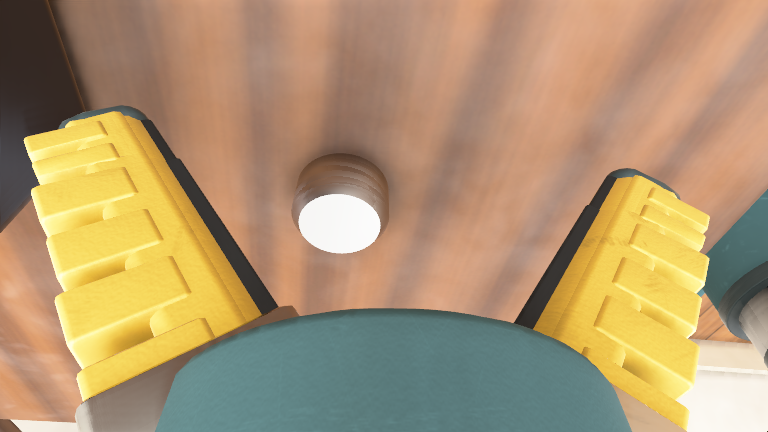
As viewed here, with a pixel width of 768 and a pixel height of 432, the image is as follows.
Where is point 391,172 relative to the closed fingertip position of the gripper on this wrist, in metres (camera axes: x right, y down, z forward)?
(0.004, -0.012, 0.085)

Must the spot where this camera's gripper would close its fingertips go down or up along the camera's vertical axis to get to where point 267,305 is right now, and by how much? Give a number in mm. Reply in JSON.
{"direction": "down", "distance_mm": 22}

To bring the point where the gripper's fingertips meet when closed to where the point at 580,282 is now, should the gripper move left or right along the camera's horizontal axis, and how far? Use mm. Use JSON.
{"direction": "right", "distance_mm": 36}

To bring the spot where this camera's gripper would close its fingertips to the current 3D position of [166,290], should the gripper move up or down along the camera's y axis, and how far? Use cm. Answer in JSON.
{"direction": "down", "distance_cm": 1.9}

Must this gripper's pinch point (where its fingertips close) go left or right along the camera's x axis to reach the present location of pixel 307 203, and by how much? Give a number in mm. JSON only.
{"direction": "left", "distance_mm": 32}

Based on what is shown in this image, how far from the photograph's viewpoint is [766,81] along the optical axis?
17.4cm

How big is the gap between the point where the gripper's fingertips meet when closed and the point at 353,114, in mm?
74

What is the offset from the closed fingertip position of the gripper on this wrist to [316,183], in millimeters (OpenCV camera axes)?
(-28, -6, 65)

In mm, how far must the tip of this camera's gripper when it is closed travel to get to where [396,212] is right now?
102

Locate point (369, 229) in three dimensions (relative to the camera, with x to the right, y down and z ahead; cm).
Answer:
(-0.6, 0.6, 19.4)

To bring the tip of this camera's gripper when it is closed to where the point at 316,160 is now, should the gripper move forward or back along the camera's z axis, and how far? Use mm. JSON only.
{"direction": "forward", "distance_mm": 78}

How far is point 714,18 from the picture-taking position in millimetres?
158

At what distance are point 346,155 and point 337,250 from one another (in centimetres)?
4.4

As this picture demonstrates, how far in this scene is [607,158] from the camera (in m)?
0.199

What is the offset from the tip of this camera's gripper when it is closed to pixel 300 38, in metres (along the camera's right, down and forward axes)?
(-0.031, -0.058, 0.043)

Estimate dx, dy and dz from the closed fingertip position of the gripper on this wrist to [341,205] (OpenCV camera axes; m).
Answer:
(-0.018, 0.004, 0.066)

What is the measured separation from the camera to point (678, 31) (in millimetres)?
161

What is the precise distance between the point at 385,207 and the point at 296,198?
39 millimetres

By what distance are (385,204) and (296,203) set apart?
39 millimetres

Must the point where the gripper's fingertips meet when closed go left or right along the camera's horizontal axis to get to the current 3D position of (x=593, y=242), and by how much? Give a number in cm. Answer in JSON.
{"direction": "right", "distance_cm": 4.3}
